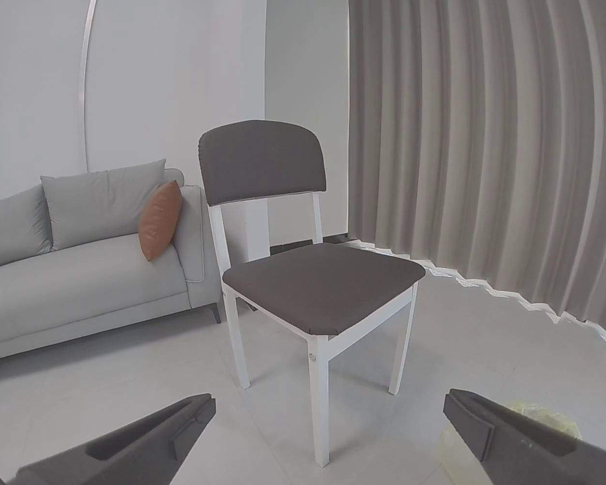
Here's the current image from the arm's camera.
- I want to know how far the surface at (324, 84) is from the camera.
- 2.02 meters
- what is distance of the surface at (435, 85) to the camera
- 1.47 meters
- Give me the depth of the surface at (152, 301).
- 0.95 meters
